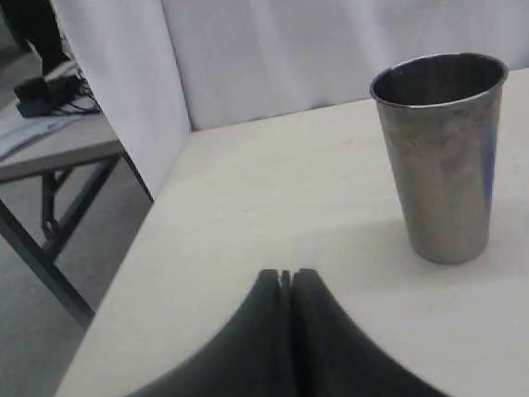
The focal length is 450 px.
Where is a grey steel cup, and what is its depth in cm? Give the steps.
Position in the image: (454, 187)
Opposite edges: (418, 253), (442, 54)
Size in pixels = √((442 - 418)² + (253 - 54)²) = 200 px
Real size ≈ 15.3 cm
Depth = focal length · real size / size in pixels = 450 · 15.3 / 200 = 34.4 cm
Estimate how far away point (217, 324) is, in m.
0.36
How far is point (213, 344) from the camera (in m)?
0.08
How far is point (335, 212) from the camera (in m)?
0.44
